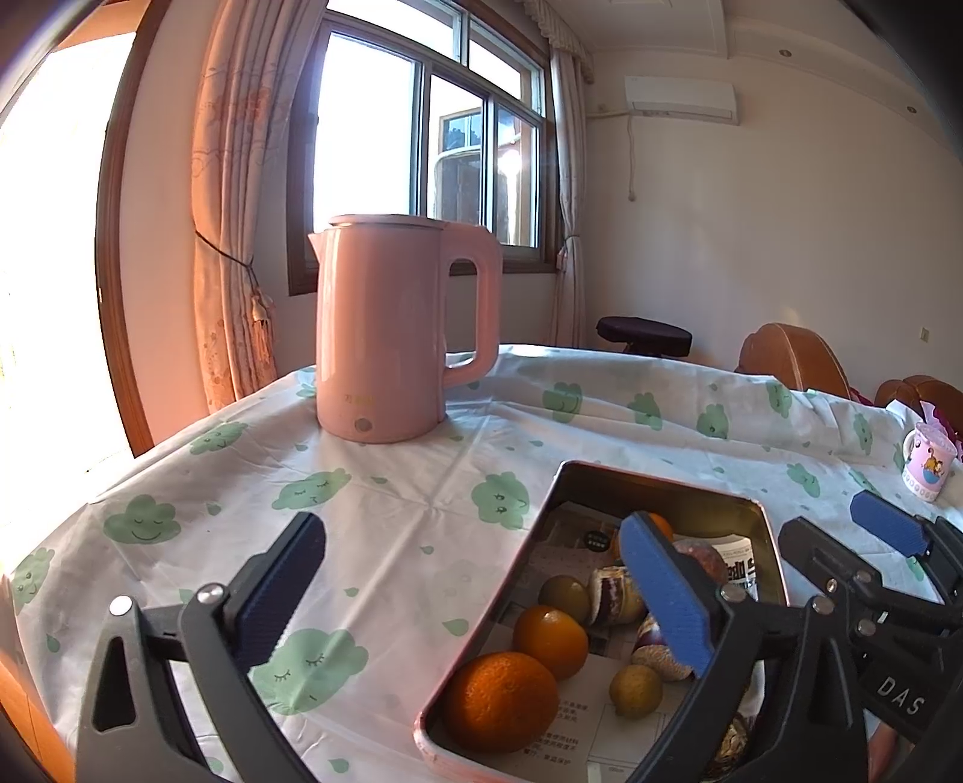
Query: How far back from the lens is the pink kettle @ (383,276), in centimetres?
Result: 30.1
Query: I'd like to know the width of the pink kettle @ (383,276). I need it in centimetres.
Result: 18.0
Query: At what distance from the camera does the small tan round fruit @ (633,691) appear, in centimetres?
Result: 11.2
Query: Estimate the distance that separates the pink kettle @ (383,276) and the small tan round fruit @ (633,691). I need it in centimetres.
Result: 33.8
